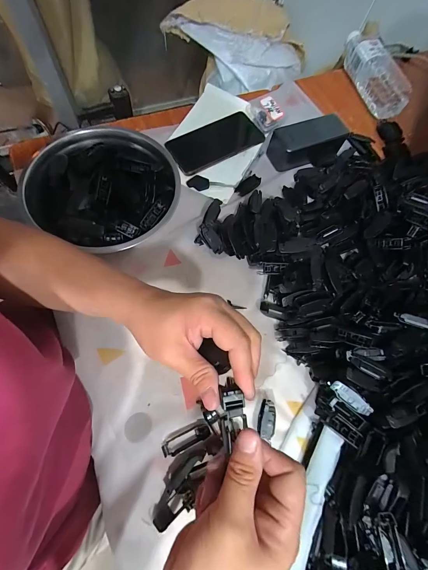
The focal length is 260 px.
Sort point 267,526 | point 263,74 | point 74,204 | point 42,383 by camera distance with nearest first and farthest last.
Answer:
point 267,526 < point 42,383 < point 74,204 < point 263,74

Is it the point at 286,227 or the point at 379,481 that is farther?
the point at 286,227

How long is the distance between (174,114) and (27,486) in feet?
1.756

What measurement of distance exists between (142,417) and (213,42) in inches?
44.09

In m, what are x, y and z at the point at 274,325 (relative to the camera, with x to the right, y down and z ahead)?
(0.084, 0.057, 0.371)

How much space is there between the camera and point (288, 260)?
1.236 feet

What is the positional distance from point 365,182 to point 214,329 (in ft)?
1.292

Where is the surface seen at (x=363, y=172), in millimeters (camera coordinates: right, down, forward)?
(247, -186, 436)

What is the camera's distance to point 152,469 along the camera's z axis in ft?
0.986

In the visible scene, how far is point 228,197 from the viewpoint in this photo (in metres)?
0.435

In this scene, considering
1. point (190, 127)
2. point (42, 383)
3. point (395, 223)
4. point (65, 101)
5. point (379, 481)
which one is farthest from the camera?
point (65, 101)

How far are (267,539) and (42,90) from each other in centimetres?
146.4

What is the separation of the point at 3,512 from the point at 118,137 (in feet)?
1.397

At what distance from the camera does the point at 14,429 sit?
0.589 ft

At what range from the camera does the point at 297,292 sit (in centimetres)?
35.5

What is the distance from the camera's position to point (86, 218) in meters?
0.333

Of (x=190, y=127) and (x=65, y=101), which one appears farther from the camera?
(x=65, y=101)

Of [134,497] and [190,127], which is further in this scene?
[190,127]

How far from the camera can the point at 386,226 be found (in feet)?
1.294

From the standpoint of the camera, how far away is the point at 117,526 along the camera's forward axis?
278 mm

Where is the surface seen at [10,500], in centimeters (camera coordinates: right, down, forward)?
(-12.9, 13.7, 16.8)

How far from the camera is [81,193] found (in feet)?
1.137

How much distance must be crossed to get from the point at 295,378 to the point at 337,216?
249mm
